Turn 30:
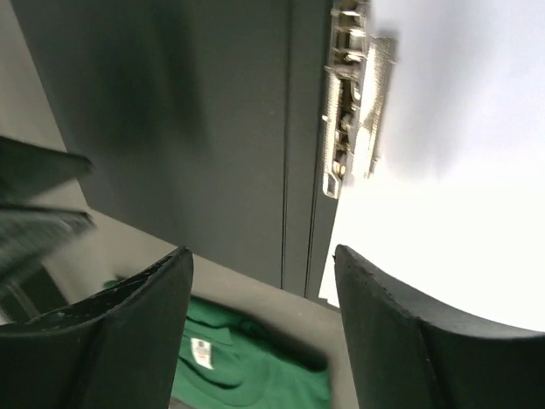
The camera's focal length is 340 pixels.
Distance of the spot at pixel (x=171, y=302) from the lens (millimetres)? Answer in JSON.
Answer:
{"value_mm": 114}
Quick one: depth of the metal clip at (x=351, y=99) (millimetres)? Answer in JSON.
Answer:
{"value_mm": 170}
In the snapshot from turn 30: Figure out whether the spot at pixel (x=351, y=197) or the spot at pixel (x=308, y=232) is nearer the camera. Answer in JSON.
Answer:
{"value": "spot at pixel (x=351, y=197)"}
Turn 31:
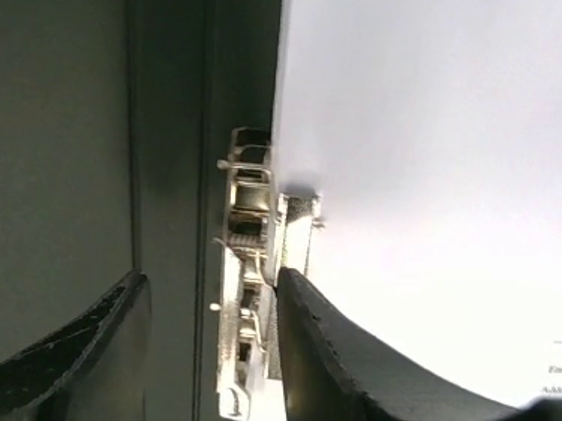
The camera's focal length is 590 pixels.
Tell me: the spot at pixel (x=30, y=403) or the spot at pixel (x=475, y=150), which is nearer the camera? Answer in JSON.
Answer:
{"value": "spot at pixel (x=30, y=403)"}
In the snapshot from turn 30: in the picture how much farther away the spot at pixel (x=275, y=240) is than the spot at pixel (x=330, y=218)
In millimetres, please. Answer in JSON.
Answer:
{"value_mm": 35}
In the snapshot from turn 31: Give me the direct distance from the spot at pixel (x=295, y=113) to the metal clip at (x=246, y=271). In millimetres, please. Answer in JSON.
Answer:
{"value_mm": 49}
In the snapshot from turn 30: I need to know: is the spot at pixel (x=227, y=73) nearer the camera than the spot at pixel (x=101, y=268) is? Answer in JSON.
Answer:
{"value": true}
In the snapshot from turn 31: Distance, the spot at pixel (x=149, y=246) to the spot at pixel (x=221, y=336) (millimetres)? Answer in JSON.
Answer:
{"value_mm": 37}
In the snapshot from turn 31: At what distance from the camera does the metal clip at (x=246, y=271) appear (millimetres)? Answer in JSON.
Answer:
{"value_mm": 175}
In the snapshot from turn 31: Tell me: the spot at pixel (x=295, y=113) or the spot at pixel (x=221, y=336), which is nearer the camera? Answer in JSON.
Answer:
{"value": "spot at pixel (x=295, y=113)"}
